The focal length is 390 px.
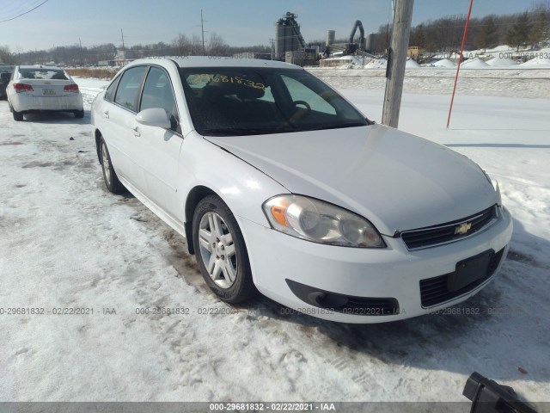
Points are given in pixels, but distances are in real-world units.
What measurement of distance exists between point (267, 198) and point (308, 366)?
3.02 ft

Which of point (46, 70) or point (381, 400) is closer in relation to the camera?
point (381, 400)

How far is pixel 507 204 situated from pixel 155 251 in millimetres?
3598

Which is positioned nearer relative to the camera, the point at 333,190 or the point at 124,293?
the point at 333,190

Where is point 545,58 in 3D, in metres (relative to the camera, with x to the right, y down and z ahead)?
(16.16, -8.81, 23.12)

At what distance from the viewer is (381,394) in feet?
6.26

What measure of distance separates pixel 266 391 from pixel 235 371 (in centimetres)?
21

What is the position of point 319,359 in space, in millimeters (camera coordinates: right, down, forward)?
(242, 833, 2111)

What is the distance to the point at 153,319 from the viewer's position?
7.93 ft

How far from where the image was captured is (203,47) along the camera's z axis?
44.4m

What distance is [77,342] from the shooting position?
2.22 meters

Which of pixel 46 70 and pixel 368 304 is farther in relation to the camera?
pixel 46 70

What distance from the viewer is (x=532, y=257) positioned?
315 centimetres

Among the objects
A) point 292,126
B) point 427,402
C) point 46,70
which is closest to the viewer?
point 427,402

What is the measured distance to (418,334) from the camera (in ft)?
7.57

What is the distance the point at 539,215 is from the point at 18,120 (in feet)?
38.4

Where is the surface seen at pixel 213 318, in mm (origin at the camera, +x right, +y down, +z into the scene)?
(-387, 706, 2434)

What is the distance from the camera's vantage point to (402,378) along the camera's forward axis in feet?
6.56

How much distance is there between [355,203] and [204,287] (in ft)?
4.45

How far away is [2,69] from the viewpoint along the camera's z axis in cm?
1576

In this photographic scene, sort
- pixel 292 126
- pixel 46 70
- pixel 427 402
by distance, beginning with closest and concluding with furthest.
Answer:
pixel 427 402, pixel 292 126, pixel 46 70

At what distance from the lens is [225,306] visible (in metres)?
2.55

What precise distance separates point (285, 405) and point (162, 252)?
6.02ft
